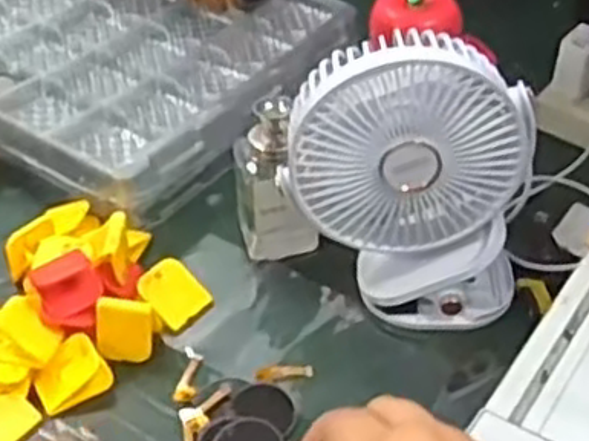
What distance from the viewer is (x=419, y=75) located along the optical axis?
53.8 cm

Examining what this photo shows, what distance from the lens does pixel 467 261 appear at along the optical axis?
64.3 cm

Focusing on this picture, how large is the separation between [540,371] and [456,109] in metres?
0.184

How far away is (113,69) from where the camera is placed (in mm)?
825

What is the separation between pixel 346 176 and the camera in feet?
1.905

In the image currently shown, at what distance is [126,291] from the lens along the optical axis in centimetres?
65.6

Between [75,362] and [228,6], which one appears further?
[228,6]

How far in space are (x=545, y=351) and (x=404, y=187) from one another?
0.168 meters

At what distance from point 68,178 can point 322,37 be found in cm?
26.0

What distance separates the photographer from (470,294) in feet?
2.161

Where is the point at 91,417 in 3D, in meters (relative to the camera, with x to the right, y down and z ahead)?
(-0.123, 0.120, 0.608)

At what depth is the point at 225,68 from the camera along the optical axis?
82.4 centimetres

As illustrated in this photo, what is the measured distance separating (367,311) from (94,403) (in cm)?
18.9

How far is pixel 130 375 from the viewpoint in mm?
629

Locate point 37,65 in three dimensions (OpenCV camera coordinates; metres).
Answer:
(-0.215, -0.132, 0.829)

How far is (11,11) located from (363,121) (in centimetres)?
46.1

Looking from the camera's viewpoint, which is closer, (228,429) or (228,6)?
(228,429)

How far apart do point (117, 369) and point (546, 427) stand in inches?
12.57

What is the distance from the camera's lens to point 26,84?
0.802 metres

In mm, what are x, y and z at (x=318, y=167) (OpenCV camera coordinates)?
(16, -33, 581)
